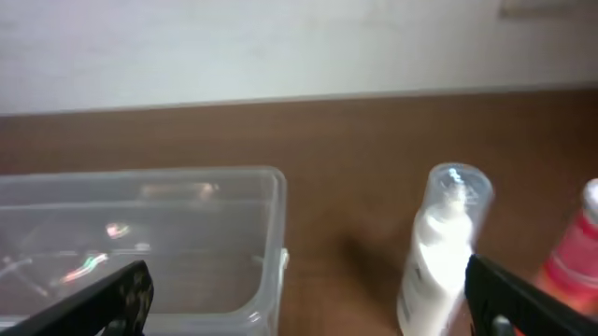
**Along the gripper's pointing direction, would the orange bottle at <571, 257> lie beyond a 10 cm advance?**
No.

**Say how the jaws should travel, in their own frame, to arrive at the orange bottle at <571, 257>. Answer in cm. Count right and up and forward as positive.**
(15.6, -4.6, 6.3)

